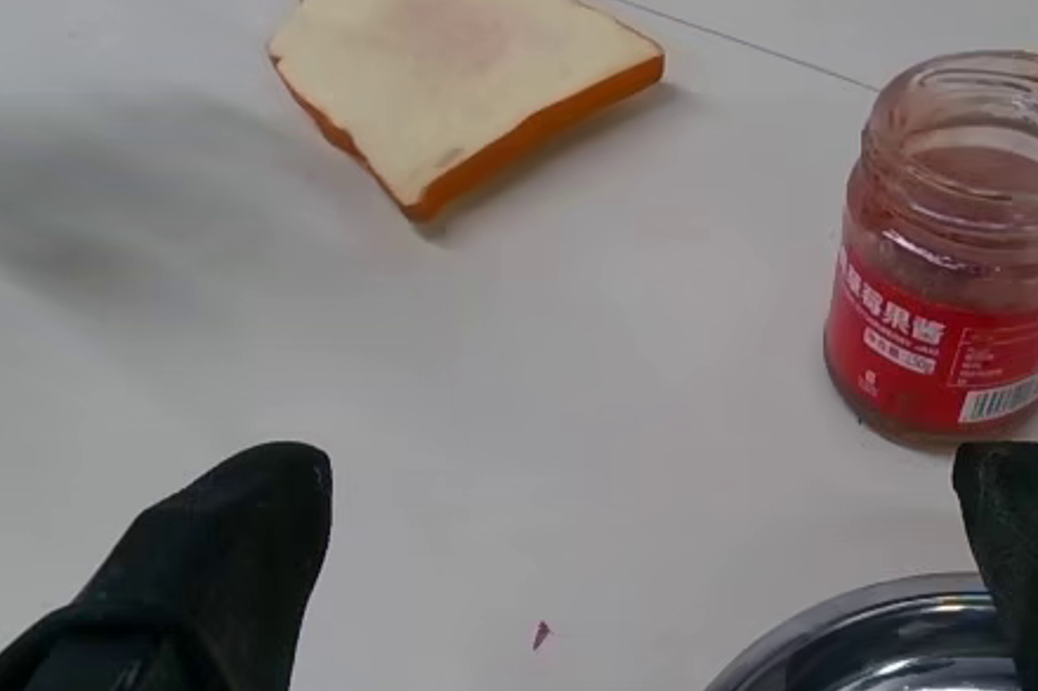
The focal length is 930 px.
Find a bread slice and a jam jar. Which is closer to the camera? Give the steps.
Bread slice: pixel (442, 57), depth ≈ 36.2 cm
Jam jar: pixel (996, 168), depth ≈ 19.2 cm
Compare the depths: 19.2 < 36.2
Answer: jam jar
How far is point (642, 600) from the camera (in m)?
0.225
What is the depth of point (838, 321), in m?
0.235
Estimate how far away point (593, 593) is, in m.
0.228
